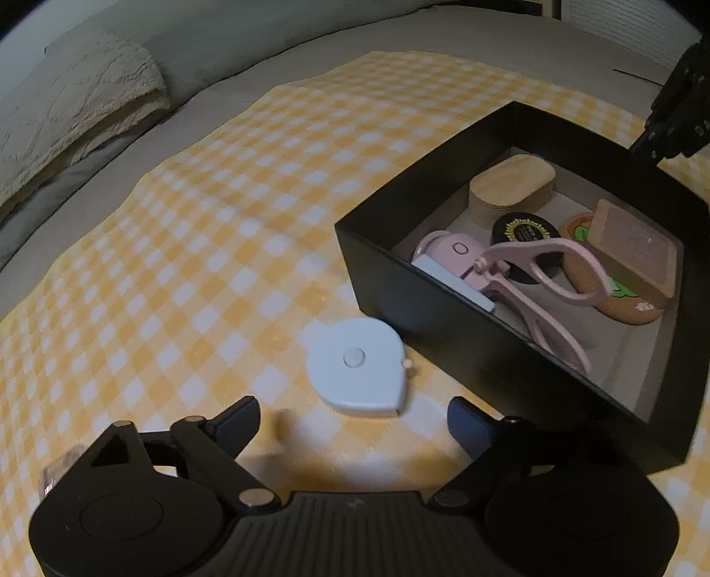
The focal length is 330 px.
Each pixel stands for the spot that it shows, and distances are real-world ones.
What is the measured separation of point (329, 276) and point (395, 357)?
80mm

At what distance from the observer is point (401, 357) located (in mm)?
164

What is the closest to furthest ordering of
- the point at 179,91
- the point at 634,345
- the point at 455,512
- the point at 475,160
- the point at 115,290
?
the point at 455,512 < the point at 634,345 < the point at 475,160 < the point at 115,290 < the point at 179,91

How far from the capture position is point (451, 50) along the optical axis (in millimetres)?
479

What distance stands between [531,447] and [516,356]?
36mm

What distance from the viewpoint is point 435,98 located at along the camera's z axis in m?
0.350

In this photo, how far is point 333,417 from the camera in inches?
6.61

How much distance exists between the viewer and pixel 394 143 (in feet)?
0.959

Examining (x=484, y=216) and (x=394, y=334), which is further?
(x=484, y=216)

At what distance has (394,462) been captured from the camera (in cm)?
15.0

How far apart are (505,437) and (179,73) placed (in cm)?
87.3

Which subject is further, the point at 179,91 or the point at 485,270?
the point at 179,91

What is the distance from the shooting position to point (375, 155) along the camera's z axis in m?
0.286

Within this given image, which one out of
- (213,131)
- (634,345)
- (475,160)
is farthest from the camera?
(213,131)

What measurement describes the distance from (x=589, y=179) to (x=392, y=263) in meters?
0.200

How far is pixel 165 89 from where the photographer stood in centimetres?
48.3

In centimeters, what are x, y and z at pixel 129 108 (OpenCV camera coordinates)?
(-45.9, -43.4, 44.9)

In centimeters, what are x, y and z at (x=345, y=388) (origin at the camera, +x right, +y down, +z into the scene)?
(-0.5, 3.3, 16.2)

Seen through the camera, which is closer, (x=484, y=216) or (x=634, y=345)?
(x=634, y=345)

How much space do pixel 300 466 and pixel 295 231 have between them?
0.564 feet

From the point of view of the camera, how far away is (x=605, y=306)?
6.30 inches

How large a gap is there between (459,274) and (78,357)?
31.5cm

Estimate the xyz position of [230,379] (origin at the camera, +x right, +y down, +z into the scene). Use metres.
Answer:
(-0.076, 0.035, 0.191)
